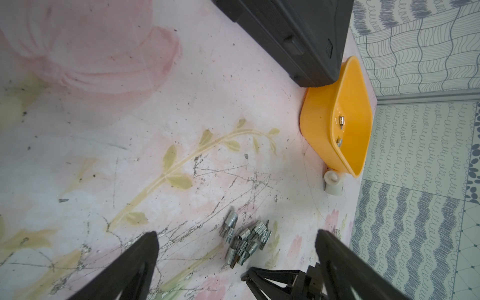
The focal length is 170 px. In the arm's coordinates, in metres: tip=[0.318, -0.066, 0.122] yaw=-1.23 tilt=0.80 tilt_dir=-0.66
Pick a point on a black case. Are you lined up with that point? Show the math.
Black case: at (299, 29)
Spot straight below the gripper: (171, 192)
Error right in the picture ≈ 0.120 m
Error up in the picture ≈ 0.165 m
Picture right, in the arm's axes = (cos(yaw), sin(yaw)) = (cos(-1.23), sin(-1.23)) = (0.334, -0.942)
Picture up, in the arm's axes = (-sin(yaw), cos(yaw)) = (0.942, 0.334)
Move = error right × picture right + error up × picture up = 0.120 × (0.334, -0.942) + 0.165 × (0.942, 0.334) = (0.196, -0.058) m
New position = tip + move = (0.318, -0.066) + (0.196, -0.058) = (0.514, -0.124) m
Length of the move = √(0.196² + (-0.058)²) = 0.204 m
Lined up (within 0.02 m)? 0.204 ≥ 0.02, so no
